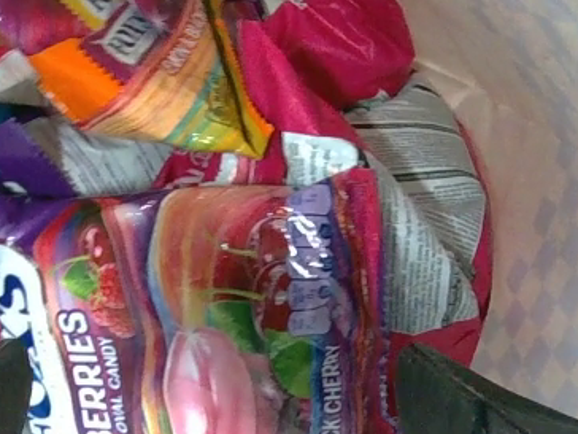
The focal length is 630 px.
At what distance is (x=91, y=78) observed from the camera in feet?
0.622

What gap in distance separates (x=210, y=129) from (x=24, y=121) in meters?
0.080

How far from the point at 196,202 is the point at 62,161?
66 millimetres

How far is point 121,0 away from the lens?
20.6 cm

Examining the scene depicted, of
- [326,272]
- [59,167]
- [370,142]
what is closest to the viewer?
[326,272]

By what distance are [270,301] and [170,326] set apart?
3.5cm

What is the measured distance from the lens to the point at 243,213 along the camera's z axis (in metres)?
0.189

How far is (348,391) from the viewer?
0.611 feet

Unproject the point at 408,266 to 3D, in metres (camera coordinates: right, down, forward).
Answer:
(0.037, 0.016, 0.200)

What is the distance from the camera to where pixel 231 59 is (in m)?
0.225

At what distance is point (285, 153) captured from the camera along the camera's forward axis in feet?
0.660

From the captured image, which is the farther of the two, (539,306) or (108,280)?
(539,306)

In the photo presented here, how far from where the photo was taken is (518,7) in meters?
0.199

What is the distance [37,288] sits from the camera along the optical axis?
0.207 m

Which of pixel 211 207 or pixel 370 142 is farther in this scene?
pixel 370 142

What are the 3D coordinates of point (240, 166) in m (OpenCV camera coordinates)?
(-0.017, -0.017, 0.222)

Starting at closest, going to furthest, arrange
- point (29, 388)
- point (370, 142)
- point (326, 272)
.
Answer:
point (29, 388) → point (326, 272) → point (370, 142)

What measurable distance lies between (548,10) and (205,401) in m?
0.151

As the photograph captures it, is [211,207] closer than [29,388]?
No

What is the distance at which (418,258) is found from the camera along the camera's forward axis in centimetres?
19.9

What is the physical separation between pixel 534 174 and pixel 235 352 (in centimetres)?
14.7

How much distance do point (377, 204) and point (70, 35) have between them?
104mm

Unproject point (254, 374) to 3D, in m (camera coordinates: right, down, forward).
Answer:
(-0.010, 0.048, 0.186)
